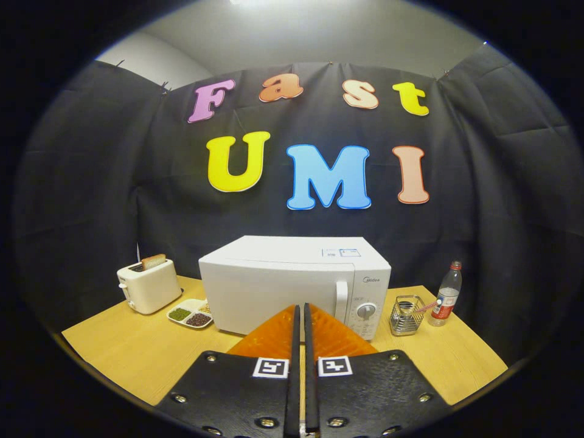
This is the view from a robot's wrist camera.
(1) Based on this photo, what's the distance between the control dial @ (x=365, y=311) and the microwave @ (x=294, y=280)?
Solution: 16.5 cm or so.
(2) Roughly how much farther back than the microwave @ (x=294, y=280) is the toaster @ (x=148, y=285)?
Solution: 10.7 cm, approximately.
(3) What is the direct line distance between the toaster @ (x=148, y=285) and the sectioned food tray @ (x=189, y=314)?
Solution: About 16.4 cm.
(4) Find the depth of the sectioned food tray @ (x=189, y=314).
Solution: Roughly 49.2 cm.
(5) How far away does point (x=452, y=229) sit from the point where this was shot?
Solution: The camera is 65.8 cm from point (x=452, y=229).
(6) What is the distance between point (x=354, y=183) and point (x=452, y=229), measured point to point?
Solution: They're about 49.7 cm apart.
